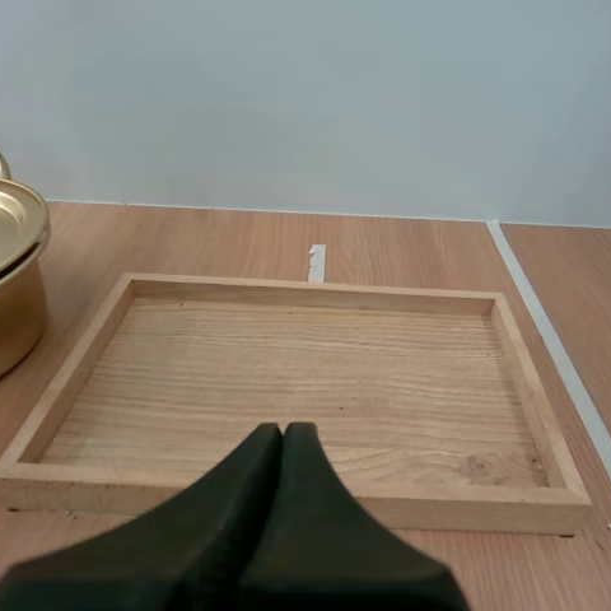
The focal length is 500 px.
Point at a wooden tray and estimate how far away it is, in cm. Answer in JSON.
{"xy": [419, 387], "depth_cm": 28.5}
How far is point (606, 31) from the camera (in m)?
0.367
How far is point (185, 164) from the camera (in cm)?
43.9
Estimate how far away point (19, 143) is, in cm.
42.8
